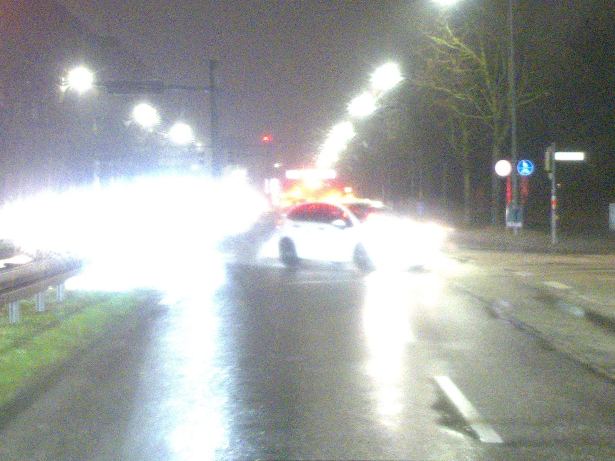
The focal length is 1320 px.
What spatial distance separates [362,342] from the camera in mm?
14663

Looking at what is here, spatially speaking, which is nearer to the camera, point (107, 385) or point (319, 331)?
point (107, 385)

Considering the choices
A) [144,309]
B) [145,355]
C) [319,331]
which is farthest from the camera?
[144,309]

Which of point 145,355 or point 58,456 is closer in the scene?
point 58,456

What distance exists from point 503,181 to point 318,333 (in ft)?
127

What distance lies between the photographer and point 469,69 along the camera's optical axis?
55166mm

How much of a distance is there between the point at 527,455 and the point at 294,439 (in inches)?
61.3

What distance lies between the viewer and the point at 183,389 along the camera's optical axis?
10.9 meters

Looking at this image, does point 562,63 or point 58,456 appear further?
point 562,63

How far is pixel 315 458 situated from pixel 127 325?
22.8ft

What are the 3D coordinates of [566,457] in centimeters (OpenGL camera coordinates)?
(158, -137, -802)

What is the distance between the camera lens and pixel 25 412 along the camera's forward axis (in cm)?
929

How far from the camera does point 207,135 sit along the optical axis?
138 ft

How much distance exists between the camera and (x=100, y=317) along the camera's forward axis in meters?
14.8

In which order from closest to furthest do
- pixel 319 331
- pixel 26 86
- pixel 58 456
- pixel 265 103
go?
pixel 58 456, pixel 319 331, pixel 265 103, pixel 26 86

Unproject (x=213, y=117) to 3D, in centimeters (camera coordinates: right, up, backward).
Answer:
(-298, 358, -4206)

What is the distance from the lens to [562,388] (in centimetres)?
1084

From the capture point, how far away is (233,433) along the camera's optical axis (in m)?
8.88

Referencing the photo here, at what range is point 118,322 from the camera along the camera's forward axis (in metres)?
14.7

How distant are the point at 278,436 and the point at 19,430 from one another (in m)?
1.74

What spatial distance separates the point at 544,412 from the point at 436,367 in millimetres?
2618

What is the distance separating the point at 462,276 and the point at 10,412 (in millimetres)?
16883

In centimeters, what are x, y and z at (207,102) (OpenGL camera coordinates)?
(-318, 406, -4199)
